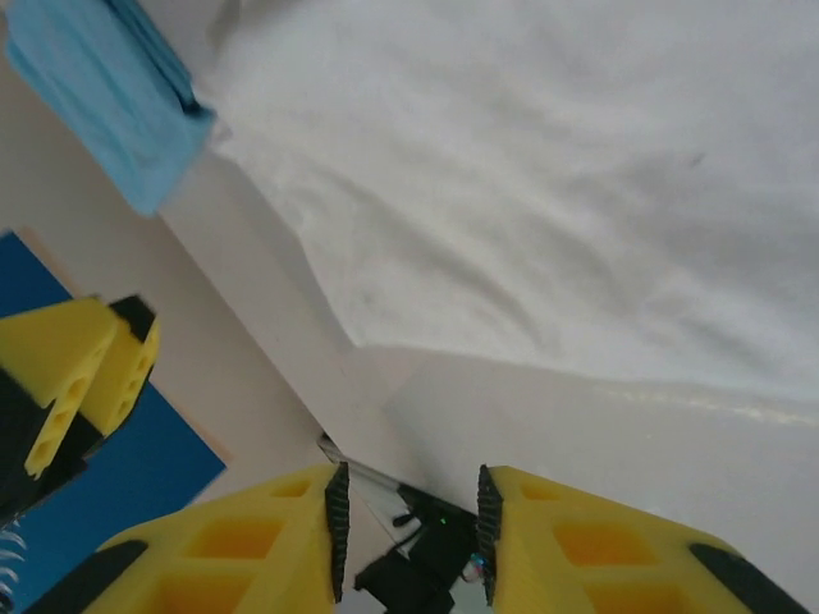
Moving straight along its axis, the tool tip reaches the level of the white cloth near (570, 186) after 0.139 meters.
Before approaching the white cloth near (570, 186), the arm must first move 0.064 meters right and 0.024 meters up.
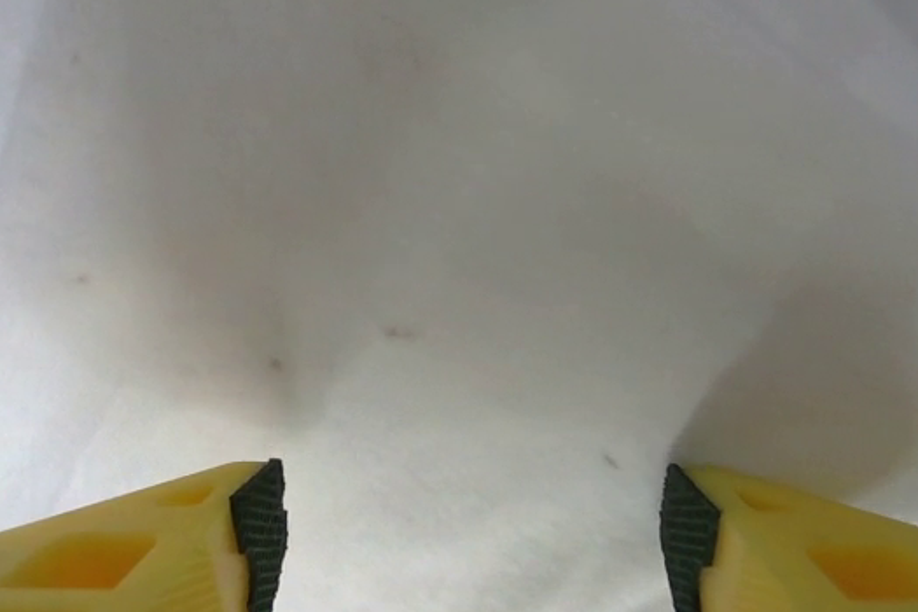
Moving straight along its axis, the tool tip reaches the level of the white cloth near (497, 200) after 0.008 meters.
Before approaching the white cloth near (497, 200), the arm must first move 0.002 meters right and 0.040 meters up.
